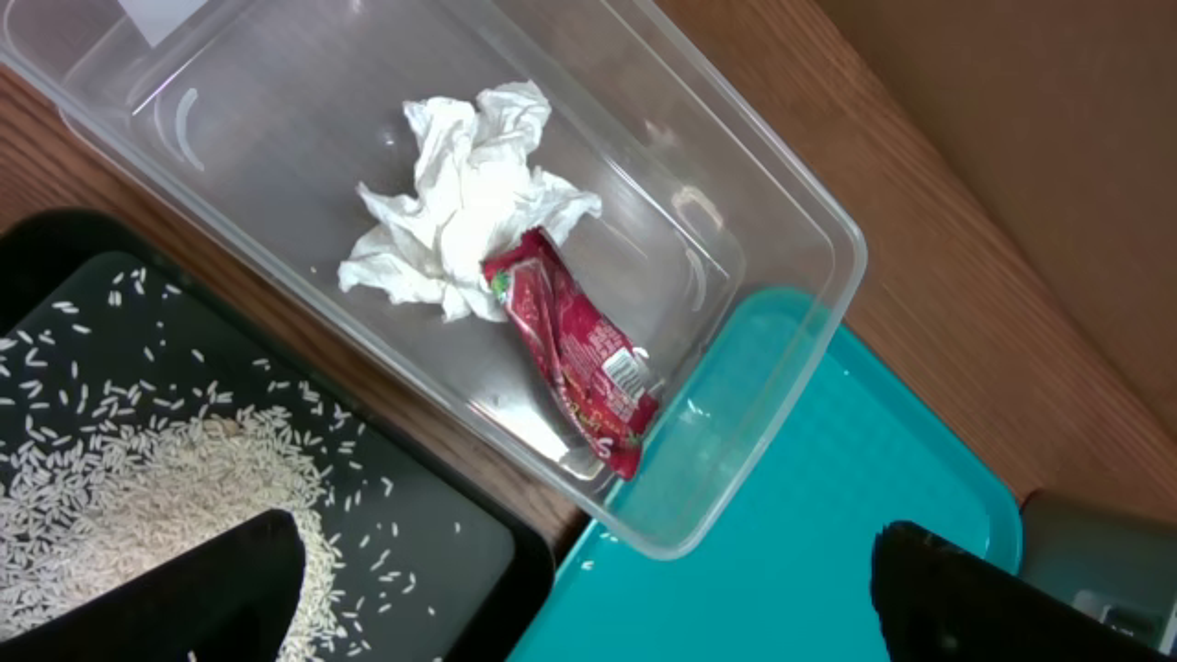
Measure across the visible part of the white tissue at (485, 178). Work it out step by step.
True size ≈ 12.3 cm
Edge pixels: (445, 314), (514, 83)
Size in the image = √((514 − 445)² + (314 − 83)²) = 241 px
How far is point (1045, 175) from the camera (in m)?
0.425
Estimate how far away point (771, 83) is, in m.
0.411
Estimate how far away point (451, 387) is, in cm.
31.3
